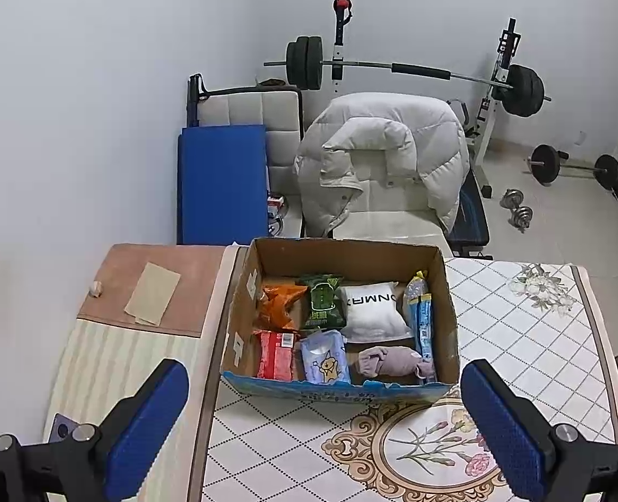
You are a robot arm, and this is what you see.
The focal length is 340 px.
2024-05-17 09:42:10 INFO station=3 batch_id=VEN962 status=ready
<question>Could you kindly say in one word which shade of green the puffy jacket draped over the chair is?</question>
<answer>White</answer>
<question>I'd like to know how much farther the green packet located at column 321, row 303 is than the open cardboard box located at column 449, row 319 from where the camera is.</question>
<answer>8.0 cm.</answer>
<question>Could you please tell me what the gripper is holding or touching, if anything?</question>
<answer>The gripper does not appear to be holding anything.</answer>
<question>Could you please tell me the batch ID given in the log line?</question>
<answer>The batch ID is VEN962.</answer>
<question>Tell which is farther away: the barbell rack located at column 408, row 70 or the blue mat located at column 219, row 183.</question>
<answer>The barbell rack.</answer>
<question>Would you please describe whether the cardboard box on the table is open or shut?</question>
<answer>The cardboard box is open at the top.</answer>
